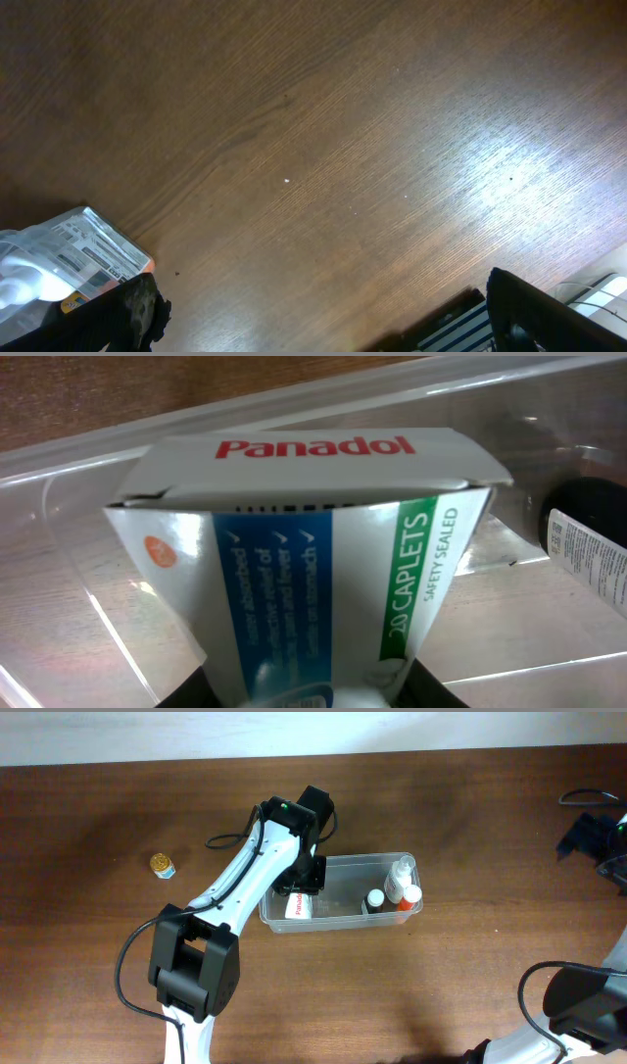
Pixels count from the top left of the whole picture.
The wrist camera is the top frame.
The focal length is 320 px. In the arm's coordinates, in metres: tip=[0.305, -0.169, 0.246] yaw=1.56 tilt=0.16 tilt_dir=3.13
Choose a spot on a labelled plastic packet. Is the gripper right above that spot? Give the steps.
Labelled plastic packet: at (74, 259)
Spot straight below the gripper: (312, 145)
Offset right in the image ≈ -0.224 m
Offset up in the image ≈ -0.096 m
Image right, in the arm's axes = (cos(yaw), sin(yaw)) = (cos(1.56), sin(1.56)) = (0.011, 1.000)
Image up, in the arm's axes = (-sin(yaw), cos(yaw)) = (-1.000, 0.011)
Move = offset right · image right + offset up · image up = -0.224 · (0.011, 1.000) + (-0.096) · (-1.000, 0.011) = (0.094, -0.225) m
Goal = tip + move = (0.305, -0.169) + (0.094, -0.225) = (0.399, -0.394) m
Length of the move = √(0.094² + (-0.225)²) = 0.244 m
Lined up (within 0.02 m)? 0.244 ≥ 0.02, so no
